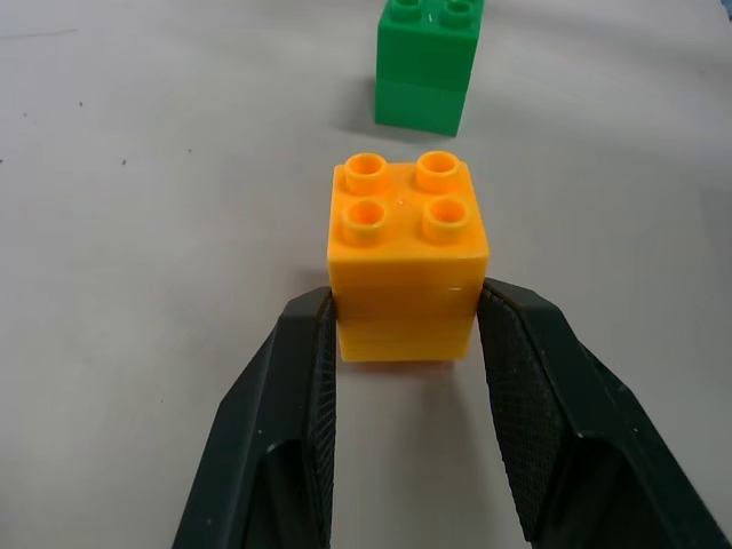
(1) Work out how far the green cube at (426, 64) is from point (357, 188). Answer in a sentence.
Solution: The segment joining the green cube at (426, 64) and point (357, 188) has a length of 7.0 centimetres.
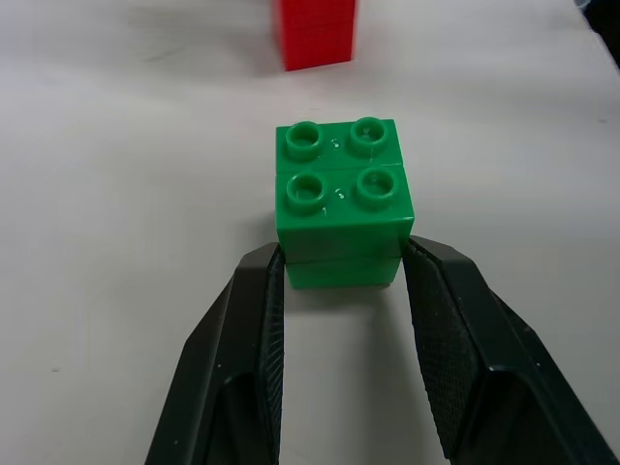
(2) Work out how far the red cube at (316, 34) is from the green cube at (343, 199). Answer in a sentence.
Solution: The segment joining the red cube at (316, 34) and the green cube at (343, 199) has a length of 8.9 centimetres.
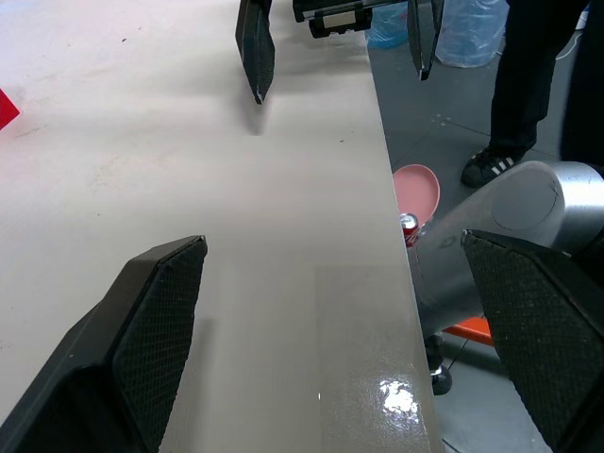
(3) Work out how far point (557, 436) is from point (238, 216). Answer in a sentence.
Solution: The segment joining point (557, 436) and point (238, 216) has a length of 12.2 centimetres.
